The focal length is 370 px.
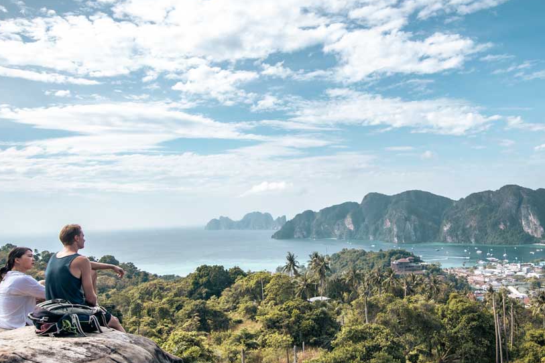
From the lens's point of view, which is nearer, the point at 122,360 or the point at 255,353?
the point at 122,360

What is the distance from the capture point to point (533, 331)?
27.2 metres

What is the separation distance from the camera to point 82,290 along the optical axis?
431 cm

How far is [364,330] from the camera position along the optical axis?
1691 centimetres

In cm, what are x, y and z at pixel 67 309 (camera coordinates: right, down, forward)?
(-201, 129, 399)

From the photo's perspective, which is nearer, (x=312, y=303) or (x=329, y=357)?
(x=329, y=357)

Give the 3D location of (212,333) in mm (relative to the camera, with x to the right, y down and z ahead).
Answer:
(-4334, 11650, 28821)

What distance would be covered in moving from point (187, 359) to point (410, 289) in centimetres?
3867

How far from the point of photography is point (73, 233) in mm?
4404

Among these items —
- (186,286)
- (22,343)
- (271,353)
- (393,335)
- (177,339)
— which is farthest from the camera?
(186,286)

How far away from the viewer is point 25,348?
348 cm

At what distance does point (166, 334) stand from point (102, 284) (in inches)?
1258

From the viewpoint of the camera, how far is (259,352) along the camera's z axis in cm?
2353

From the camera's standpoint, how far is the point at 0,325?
445 centimetres

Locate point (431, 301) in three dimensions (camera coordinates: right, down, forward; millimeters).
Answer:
(13707, 10388, 30124)

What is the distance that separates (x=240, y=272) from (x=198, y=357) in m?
41.9

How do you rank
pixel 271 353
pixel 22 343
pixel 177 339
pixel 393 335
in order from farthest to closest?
1. pixel 271 353
2. pixel 393 335
3. pixel 177 339
4. pixel 22 343

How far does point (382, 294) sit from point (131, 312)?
23512 millimetres

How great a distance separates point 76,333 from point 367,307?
32.0 m

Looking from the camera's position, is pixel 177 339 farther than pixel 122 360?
Yes

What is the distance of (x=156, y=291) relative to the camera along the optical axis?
44.3 metres

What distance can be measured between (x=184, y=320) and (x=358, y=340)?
18021 mm

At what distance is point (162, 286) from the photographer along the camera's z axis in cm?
4648
